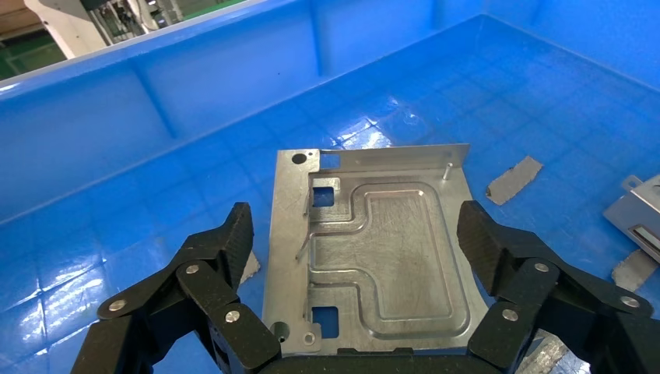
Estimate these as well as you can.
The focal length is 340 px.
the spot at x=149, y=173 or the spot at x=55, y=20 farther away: spot at x=55, y=20
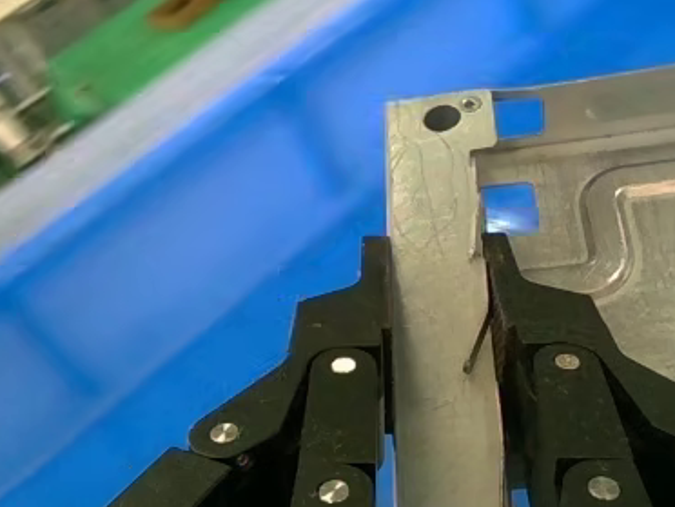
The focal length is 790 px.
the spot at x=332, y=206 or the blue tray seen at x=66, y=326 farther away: spot at x=332, y=206
